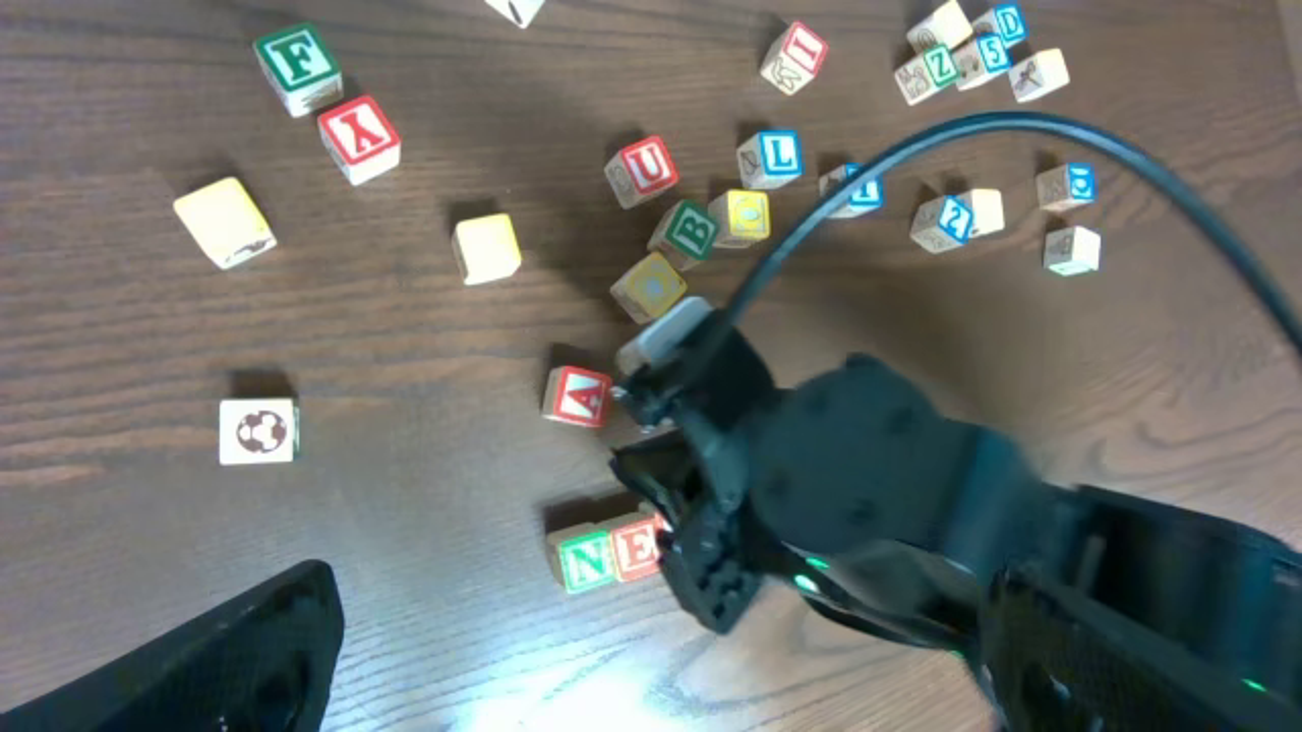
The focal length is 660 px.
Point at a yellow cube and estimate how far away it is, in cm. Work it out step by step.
Pixel: (485, 247)
Edges: (478, 217), (493, 278)
Size in pixels = sqrt((493 - 478)^2 + (278 - 217)^2) = 63 px
Physical size ≈ 3.4 cm
Depth = focal length * physical size / size in pixels = 660 * 3.4 / 63 = 35.6 cm
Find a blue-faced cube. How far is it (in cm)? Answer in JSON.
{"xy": [1064, 186], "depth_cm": 55.1}
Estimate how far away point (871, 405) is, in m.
0.189
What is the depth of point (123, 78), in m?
0.331
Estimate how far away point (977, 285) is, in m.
0.540
